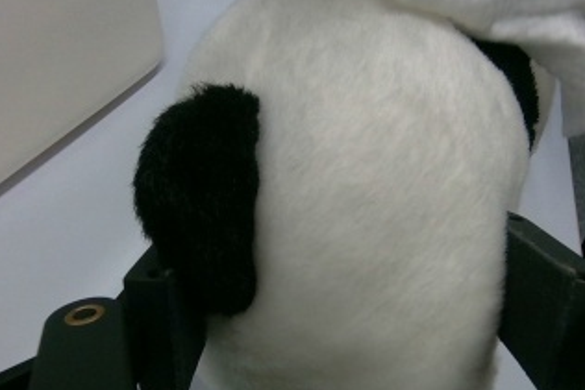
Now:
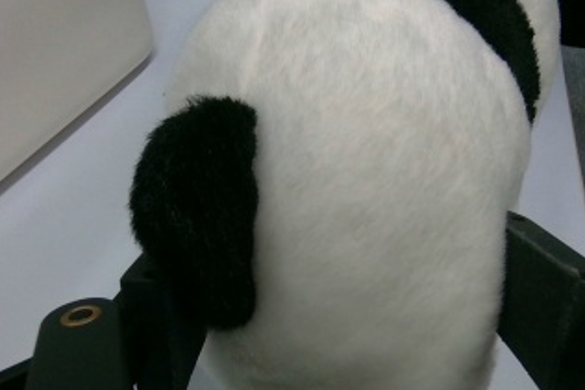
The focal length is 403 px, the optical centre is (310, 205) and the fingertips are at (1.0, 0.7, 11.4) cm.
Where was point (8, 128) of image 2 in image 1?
[12, 131]
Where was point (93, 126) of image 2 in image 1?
[97, 132]
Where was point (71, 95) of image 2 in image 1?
[78, 100]
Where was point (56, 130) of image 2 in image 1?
[59, 134]
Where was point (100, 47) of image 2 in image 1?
[112, 54]
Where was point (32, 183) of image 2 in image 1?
[31, 187]
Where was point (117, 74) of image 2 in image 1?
[126, 81]
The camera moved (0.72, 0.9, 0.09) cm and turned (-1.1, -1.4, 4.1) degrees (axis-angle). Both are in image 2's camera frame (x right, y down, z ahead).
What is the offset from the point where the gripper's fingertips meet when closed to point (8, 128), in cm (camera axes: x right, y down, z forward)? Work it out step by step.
Same point in image 1: (12, 131)
Lens distortion: small
Without the rotation = (12, 131) rotated by (1.1, 1.4, -4.1) degrees = (21, 145)
Shift in y = 145 - 128 = 17 px
Pixels from centre = 145 - 205 = -60 px
Depth = (focal length · move down - pixels from centre · move ahead) / shift = (403 · 0.9 - (-60) · 0.09) / 17 = (362.7 - (-5.4)) / 17 = 368.1 / 17 = 21.7 cm
Right of the camera ≈ -16.5 cm
Down from the camera ≈ -4.2 cm
Offset = (right, down, depth) - fingertips = (-16.5, -4.2, 21.7) - (1.0, 0.7, 11.4) = (-17.5, -4.9, 10.3) cm
Between the fingers? no
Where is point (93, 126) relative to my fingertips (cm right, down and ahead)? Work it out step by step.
Same point in image 1: (97, 132)
Lens distortion: small
Without the rotation = (97, 132) rotated by (1.1, 1.4, -4.1) degrees = (104, 140)
Shift in y = 140 - 126 = 14 px
Pixels from centre = 140 - 205 = -65 px
Depth = (focal length · move down - pixels from centre · move ahead) / shift = (403 · 0.9 - (-65) · 0.09) / 14 = (362.7 - (-5.85)) / 14 = 368.55 / 14 = 26.3 cm
Right of the camera ≈ -14.3 cm
Down from the camera ≈ -5.2 cm
Offset = (right, down, depth) - fingertips = (-14.3, -5.2, 26.3) - (1.0, 0.7, 11.4) = (-15.3, -5.9, 14.9) cm
Between the fingers? no
